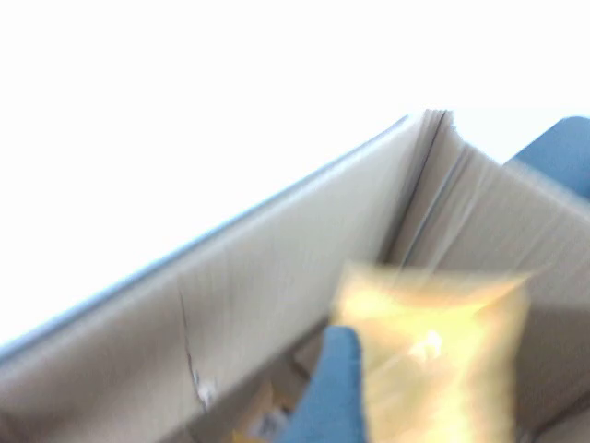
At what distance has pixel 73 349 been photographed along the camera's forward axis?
0.667ft

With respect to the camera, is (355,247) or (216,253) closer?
(216,253)

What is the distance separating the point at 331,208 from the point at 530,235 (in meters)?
0.109

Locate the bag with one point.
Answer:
(432,358)

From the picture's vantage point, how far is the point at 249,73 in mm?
200

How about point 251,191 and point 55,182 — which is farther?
point 251,191

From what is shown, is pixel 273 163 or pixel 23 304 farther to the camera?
pixel 273 163

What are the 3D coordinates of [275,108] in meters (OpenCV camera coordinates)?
(-0.007, -0.049, 0.226)

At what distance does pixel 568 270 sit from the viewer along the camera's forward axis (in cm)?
29.3

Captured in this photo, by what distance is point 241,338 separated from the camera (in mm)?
315

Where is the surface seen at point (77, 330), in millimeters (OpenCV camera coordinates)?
(-77, 37, 202)

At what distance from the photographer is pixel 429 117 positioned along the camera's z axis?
314 millimetres

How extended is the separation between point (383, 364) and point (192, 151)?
0.134m

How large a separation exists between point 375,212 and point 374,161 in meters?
0.052

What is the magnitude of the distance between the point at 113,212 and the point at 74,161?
30 mm

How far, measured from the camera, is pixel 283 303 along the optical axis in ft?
1.071

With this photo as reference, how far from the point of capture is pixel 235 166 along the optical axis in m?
0.231

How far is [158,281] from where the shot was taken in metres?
0.220
